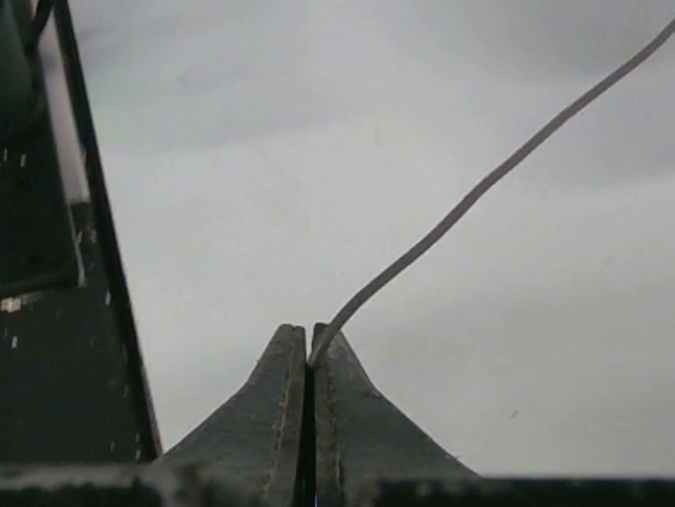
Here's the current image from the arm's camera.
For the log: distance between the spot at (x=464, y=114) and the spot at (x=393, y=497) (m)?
0.351 m
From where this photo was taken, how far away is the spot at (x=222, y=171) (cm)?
33.6 cm
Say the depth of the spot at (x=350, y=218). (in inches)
12.9 in
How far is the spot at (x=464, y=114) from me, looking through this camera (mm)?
371 mm
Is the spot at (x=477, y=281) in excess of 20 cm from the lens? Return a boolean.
true
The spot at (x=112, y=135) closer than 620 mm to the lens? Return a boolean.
true
